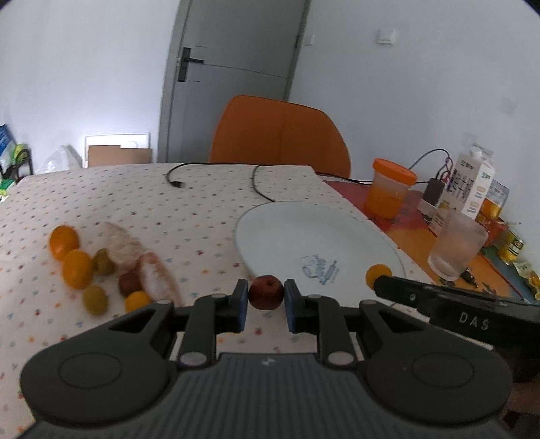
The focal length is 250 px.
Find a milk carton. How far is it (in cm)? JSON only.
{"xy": [473, 186], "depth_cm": 38.6}
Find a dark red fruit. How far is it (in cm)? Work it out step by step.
Location: (266, 292)
Edges: (266, 275), (266, 310)
Span in pixels = 310 - 275 = 35 px
True span: about 2.1 cm
Depth = focal length * true span / span in pixels = 250 * 2.1 / 35 = 15.0 cm
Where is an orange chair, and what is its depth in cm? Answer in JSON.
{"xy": [280, 135], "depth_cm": 79.1}
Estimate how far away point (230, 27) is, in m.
1.253
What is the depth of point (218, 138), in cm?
65.5
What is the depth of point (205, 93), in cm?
145.2
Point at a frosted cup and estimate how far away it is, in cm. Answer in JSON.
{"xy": [455, 248], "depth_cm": 32.1}
